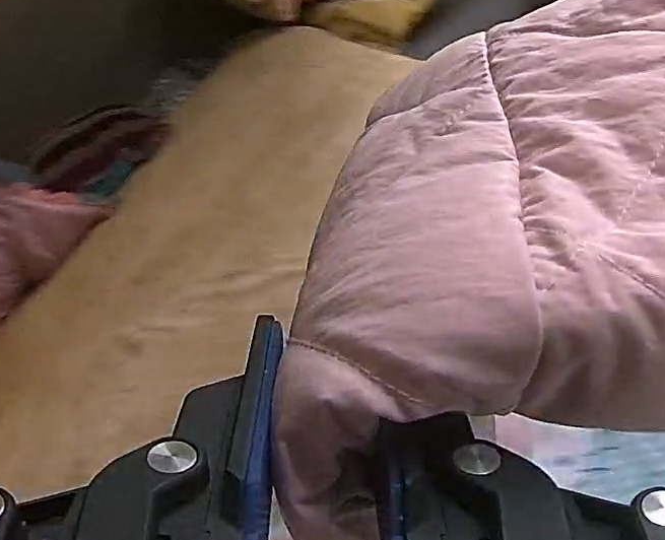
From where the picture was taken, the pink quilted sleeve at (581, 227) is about 91 millimetres away.
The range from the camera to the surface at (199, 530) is 69 millimetres.
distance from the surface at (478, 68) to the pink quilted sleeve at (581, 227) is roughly 55 millimetres
